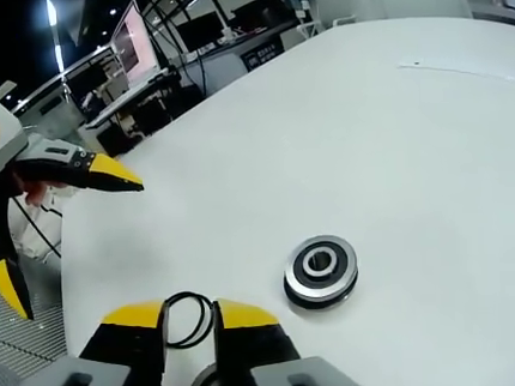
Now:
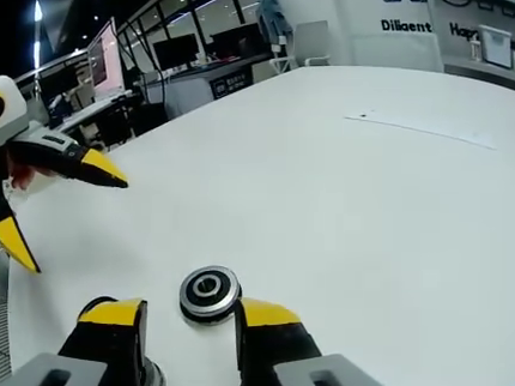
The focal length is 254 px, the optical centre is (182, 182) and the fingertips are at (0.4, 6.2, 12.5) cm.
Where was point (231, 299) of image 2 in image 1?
[349, 278]
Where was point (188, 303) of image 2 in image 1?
[298, 286]
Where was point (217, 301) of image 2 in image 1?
[333, 281]
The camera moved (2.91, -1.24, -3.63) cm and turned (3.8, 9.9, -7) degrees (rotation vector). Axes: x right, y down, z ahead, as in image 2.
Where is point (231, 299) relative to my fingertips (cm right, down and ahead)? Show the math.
Match in image 1: (349, 278)
Lens distortion: too large to triangulate
Depth ~ 15.1 cm
Right of the camera ~ 3.2 cm
Down from the camera ~ 7.6 cm
Offset = (right, down, depth) - fingertips = (3.2, 7.6, 15.1) - (0.4, 6.2, 12.5) = (2.8, 1.4, 2.6) cm
Would closing now pinch that exact spot? no
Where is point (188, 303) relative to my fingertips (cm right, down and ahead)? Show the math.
Match in image 1: (298, 286)
Lens distortion: too large to triangulate
Depth ~ 15.8 cm
Right of the camera ~ 0.4 cm
Down from the camera ~ 8.2 cm
Offset = (right, down, depth) - fingertips = (0.4, 8.2, 15.8) - (0.4, 6.2, 12.5) = (0.0, 2.0, 3.3) cm
Would closing now pinch that exact spot? no
